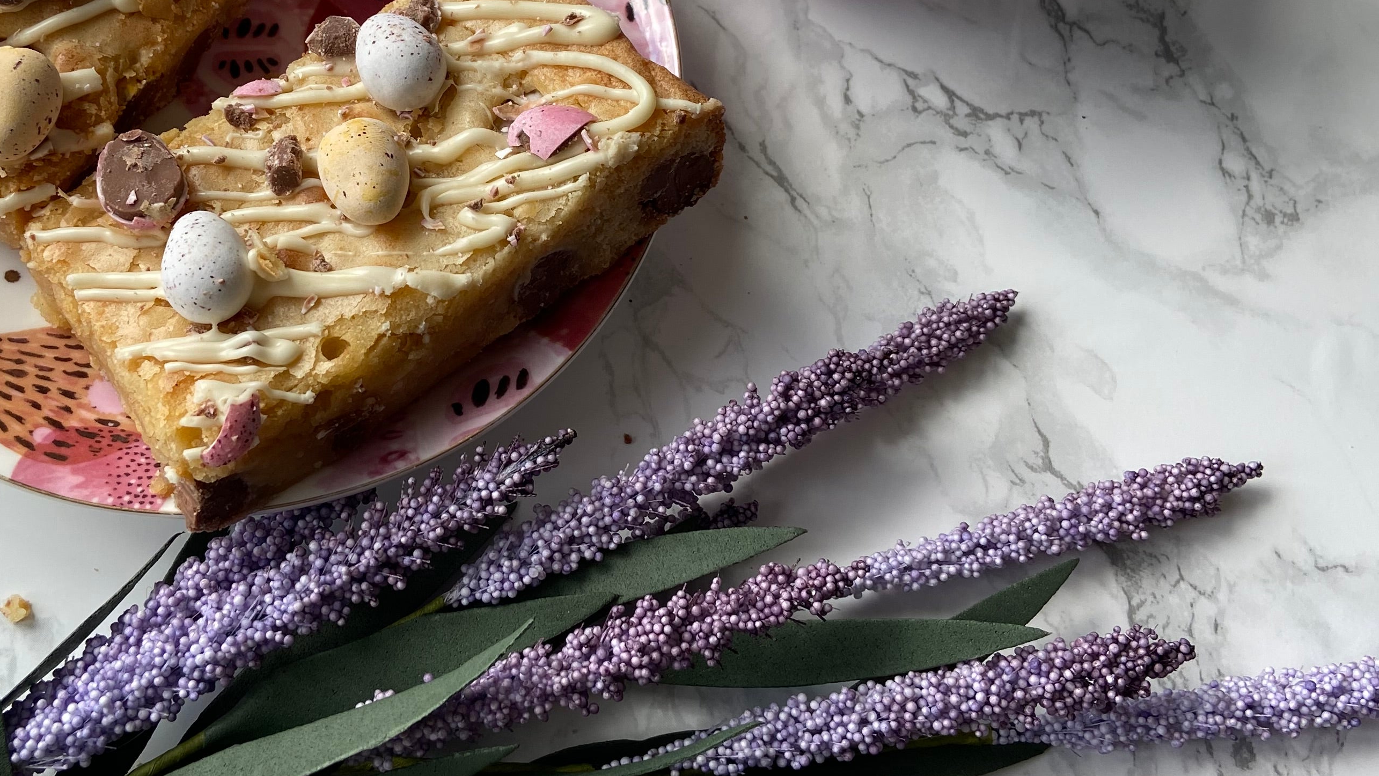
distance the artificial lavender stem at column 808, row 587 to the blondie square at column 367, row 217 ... 10.0 centimeters
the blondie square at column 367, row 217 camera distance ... 38.8 centimeters
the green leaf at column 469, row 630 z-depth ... 37.3 centimeters
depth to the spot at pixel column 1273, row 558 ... 42.4 centimeters
